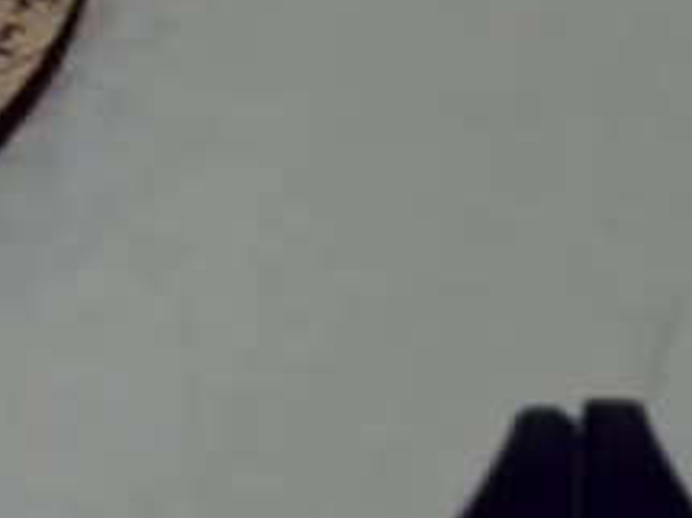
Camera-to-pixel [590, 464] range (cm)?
About 9.5 cm from the camera.
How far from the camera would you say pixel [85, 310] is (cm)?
Depth: 31.9 cm.
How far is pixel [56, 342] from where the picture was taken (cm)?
Roughly 31.2 cm.
